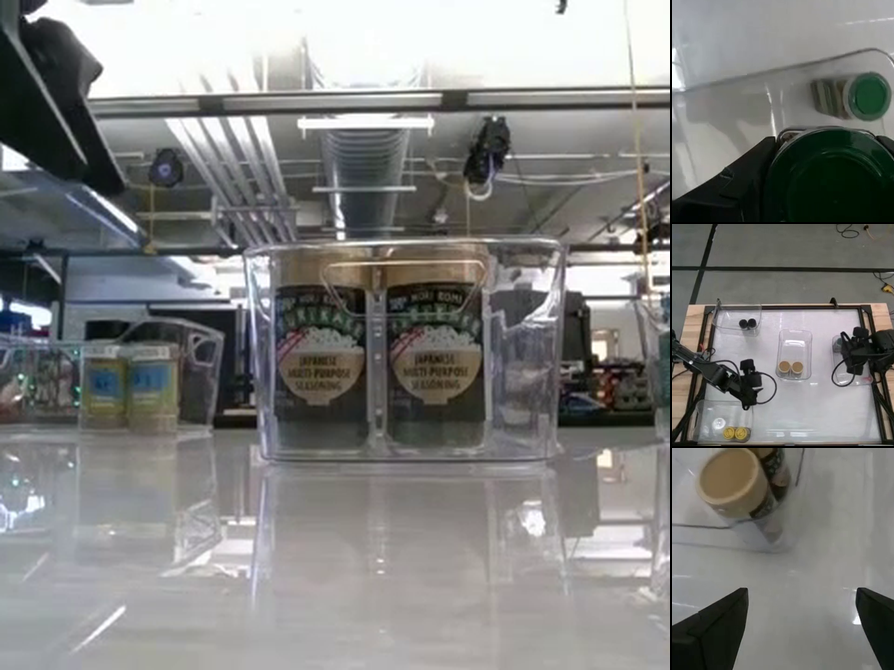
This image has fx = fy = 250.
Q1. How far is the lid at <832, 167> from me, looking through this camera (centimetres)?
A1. 7.4

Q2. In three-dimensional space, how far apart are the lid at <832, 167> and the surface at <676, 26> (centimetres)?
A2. 26.6

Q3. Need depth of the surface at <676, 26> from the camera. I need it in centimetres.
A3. 27.9

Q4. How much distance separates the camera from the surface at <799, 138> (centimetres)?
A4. 7.9

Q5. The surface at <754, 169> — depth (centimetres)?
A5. 7.6

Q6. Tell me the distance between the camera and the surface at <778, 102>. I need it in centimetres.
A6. 31.4

